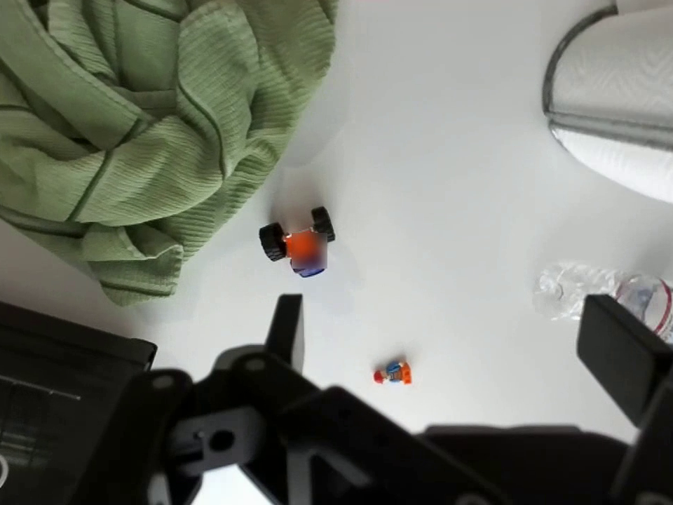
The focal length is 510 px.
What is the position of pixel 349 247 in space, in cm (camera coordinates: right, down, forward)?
(1.2, -0.4, 45.1)

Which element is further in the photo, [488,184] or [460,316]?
[460,316]

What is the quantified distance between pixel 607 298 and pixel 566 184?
338mm

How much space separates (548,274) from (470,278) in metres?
0.069

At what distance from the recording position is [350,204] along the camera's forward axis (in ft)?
1.438

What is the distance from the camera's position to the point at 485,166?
439 millimetres

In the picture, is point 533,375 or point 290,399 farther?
point 533,375

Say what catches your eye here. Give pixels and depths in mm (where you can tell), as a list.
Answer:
- clear bottle (639, 302)
- table (445, 330): 487 mm

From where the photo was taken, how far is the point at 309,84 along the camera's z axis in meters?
0.368

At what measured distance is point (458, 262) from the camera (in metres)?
0.465

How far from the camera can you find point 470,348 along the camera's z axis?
0.496 meters

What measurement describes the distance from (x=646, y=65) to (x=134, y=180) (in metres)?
0.333

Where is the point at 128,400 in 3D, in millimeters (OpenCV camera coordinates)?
(-41, 29, 103)

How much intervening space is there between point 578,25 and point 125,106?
1.159ft

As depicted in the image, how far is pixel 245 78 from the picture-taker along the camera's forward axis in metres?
0.359

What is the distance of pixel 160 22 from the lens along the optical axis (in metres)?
0.351

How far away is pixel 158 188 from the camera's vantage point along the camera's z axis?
36.7 cm
